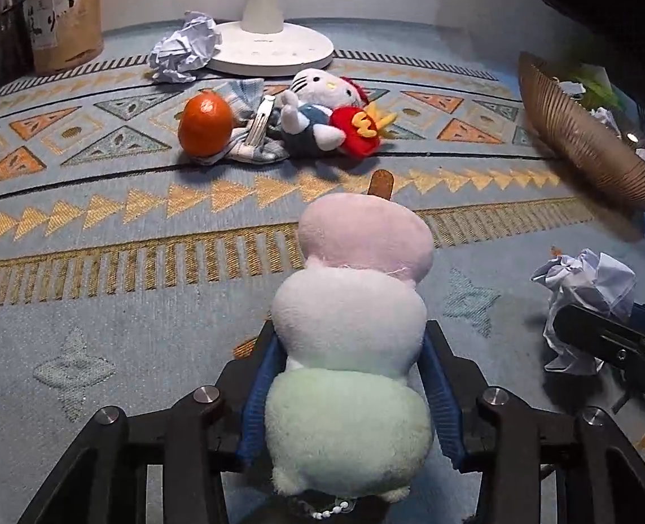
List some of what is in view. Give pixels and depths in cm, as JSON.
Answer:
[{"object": "Hello Kitty plush", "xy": [316, 112], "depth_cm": 21.2}]

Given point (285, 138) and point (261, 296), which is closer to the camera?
point (261, 296)

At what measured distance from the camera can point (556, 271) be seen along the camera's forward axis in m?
0.139

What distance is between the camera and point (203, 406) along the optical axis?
77mm

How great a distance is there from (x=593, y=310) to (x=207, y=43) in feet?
1.138

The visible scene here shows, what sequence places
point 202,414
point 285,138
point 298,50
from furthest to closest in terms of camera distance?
1. point 298,50
2. point 285,138
3. point 202,414

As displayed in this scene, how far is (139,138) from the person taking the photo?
0.214 m

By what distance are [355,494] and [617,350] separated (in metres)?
0.122

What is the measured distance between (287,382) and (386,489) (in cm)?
4.2

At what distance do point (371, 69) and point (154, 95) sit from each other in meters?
0.233

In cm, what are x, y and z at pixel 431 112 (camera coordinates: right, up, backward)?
(10.5, 14.5, -30.4)

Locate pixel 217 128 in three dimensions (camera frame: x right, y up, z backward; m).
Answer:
(-0.061, 0.075, -0.182)

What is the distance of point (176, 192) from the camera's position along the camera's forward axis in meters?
0.190

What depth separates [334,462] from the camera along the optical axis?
0.258 ft

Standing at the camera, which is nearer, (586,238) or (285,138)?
(285,138)

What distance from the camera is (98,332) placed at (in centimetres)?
13.3

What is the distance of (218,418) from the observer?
0.251 feet

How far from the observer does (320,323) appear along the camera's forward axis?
102mm
